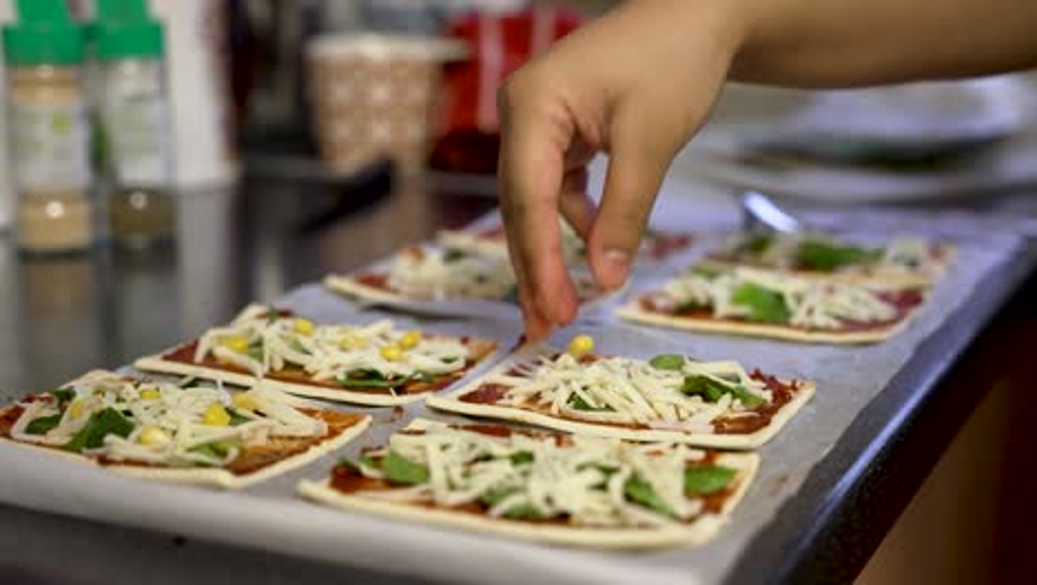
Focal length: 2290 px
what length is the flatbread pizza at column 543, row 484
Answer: 148mm.
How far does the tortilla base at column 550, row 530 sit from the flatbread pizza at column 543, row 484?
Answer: 27mm.
